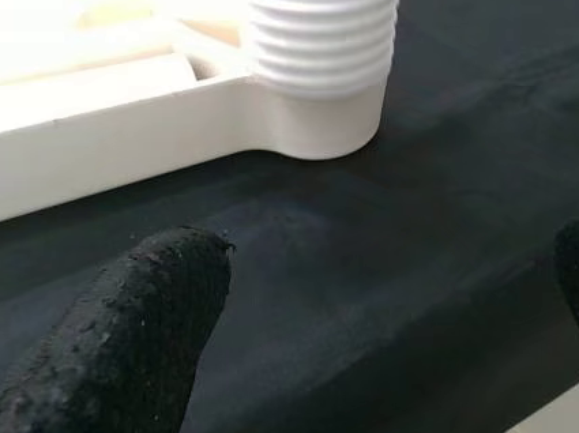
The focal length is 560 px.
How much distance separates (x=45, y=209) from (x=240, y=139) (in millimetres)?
80

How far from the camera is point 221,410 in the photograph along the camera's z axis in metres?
0.173

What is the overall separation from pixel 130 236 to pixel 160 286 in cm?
14.4

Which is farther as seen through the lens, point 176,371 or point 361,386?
point 361,386

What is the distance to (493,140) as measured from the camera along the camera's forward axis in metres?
0.259

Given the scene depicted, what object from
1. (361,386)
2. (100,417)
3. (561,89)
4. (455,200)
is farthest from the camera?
(561,89)

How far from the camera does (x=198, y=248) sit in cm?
9.4

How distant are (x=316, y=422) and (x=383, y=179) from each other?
106 mm

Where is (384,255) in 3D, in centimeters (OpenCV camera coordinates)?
(3.7, 1.5, 21.1)

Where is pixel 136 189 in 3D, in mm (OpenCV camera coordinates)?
(-61, -11, 234)

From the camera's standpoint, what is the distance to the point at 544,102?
28.2 centimetres

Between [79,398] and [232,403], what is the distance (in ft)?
0.390

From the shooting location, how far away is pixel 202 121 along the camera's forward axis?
0.220m

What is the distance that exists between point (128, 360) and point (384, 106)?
0.749 ft

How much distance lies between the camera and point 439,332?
0.193 metres

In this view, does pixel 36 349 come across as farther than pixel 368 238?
No

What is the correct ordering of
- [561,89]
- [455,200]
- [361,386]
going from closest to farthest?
[361,386]
[455,200]
[561,89]

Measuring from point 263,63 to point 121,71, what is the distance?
0.072 metres

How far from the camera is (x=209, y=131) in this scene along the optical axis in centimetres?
22.5

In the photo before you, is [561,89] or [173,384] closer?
[173,384]

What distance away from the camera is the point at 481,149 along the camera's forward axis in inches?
9.98

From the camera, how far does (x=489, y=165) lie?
24.5 cm

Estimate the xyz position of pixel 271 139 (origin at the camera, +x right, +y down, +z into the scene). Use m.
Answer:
(-0.007, -0.033, 0.236)
